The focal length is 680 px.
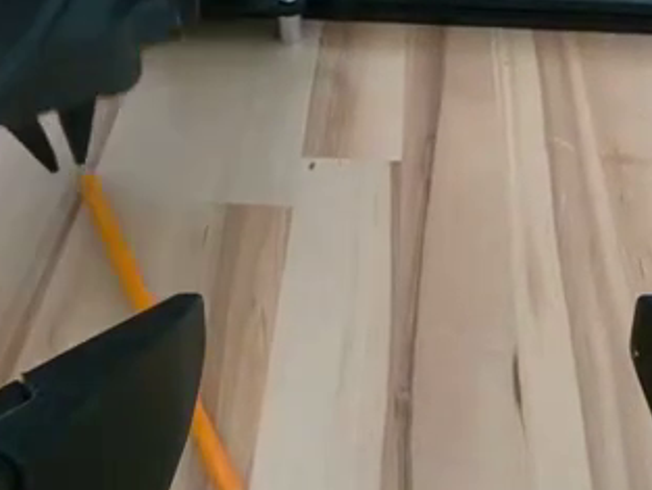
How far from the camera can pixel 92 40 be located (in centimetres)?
18.3

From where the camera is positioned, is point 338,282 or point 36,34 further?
point 338,282

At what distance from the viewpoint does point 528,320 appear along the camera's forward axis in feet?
0.857

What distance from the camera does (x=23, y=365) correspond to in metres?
0.256

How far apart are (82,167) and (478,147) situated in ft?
0.599

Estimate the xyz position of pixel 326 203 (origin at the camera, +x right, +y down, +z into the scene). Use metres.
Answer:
(0.000, -0.018, 0.297)

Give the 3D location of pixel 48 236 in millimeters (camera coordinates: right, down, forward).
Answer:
(-116, -4, 290)

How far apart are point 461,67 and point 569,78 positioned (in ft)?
0.185

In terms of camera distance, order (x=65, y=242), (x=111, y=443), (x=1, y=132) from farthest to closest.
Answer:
(x=1, y=132) > (x=65, y=242) > (x=111, y=443)

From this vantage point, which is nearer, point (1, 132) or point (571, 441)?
point (571, 441)

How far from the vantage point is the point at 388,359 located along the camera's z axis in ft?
0.833

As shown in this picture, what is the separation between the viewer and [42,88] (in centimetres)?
18.7

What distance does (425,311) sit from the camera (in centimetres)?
26.5

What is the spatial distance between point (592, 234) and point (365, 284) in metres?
0.100

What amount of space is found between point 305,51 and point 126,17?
0.182 metres

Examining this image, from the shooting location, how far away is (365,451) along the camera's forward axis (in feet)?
0.771

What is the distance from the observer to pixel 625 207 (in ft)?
0.957

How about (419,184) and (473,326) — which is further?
(419,184)

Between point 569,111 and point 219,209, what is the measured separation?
0.580 ft

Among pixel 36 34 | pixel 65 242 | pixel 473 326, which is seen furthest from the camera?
pixel 65 242

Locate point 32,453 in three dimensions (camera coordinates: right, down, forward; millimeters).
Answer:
(-26, 19, 63)

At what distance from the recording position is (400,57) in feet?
1.161

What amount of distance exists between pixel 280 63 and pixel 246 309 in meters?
0.147
